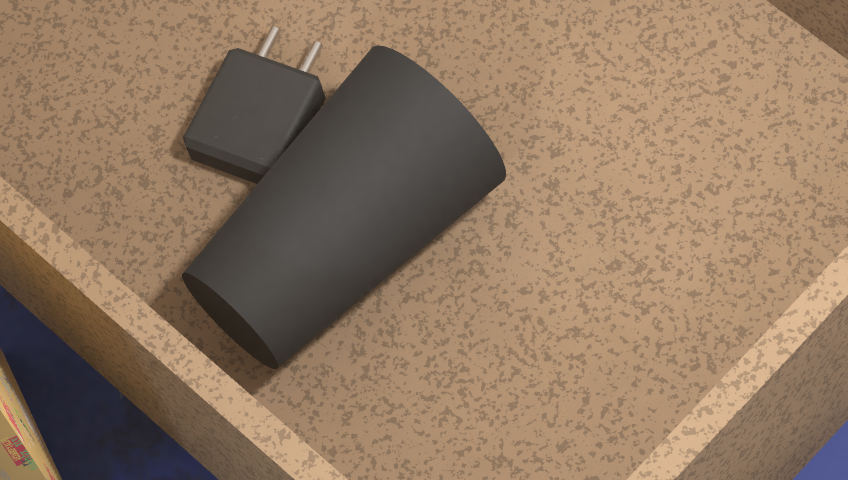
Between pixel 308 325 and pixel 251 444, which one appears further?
pixel 308 325

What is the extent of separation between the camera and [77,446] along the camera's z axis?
1.130 metres

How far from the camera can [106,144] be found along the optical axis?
1.181 metres

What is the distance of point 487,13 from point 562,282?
12.3 centimetres

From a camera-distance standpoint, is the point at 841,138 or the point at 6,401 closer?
the point at 6,401

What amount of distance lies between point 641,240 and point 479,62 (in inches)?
4.04

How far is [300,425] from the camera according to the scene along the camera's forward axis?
1120mm

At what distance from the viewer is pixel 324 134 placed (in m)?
1.098

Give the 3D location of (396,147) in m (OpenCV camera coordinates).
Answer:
(-0.010, -0.034, 1.090)

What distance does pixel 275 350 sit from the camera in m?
1.087

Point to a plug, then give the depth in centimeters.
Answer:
(254, 111), 116.0 centimeters

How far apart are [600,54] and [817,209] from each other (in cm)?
10.9

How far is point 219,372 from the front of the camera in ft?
3.296

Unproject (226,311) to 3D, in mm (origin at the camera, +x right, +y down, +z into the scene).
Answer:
(-73, 26, 1092)

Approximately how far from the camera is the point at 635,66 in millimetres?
1168

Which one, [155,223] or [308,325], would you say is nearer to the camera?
[308,325]

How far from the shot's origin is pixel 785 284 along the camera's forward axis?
1.121 meters

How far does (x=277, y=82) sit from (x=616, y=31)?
5.38 inches
